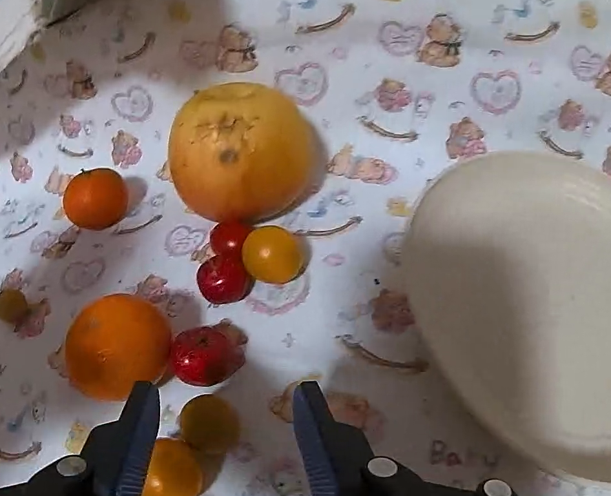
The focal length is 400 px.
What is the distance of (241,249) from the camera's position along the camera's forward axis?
20.5 centimetres

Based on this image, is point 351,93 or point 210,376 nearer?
point 210,376

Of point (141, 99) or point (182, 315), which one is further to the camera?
point (141, 99)

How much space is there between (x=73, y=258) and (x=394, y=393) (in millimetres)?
225

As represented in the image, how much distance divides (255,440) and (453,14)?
25.3 centimetres

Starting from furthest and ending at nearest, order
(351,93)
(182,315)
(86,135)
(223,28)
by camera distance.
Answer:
(86,135), (351,93), (223,28), (182,315)

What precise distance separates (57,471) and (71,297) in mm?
184

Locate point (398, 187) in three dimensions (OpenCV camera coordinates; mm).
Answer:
(61, -40, 252)

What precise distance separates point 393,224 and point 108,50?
0.231 meters

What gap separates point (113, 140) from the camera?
0.984ft

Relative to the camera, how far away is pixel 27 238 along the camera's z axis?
27.2 centimetres

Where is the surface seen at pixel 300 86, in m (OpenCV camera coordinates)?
(0.000, -0.111, 0.257)

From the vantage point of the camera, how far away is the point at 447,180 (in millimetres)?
210

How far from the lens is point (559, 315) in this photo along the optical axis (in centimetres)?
16.6

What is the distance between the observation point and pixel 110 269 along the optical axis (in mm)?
230

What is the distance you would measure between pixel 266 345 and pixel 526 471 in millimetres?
132

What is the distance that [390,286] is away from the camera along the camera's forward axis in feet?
0.647

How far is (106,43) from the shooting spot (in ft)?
0.772

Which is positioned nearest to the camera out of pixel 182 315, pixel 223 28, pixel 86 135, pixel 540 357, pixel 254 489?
pixel 254 489

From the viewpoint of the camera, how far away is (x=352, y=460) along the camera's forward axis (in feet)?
0.259

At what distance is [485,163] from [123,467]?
0.232m

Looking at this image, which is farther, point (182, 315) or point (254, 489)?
point (182, 315)

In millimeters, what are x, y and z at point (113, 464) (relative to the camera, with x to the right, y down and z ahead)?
(-40, 47, 69)
